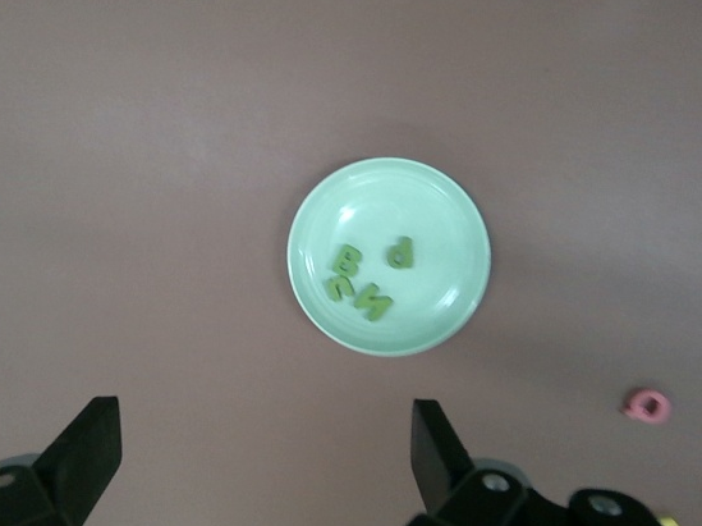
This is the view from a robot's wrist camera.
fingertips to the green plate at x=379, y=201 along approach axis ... 35.6 centimetres.
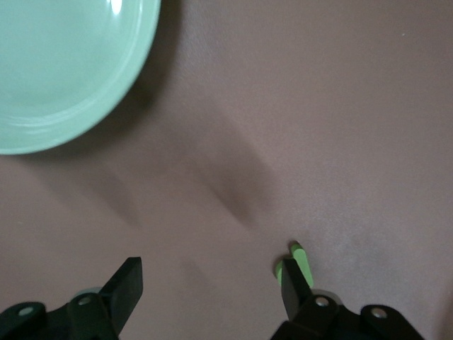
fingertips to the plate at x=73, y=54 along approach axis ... 2.3 centimetres.
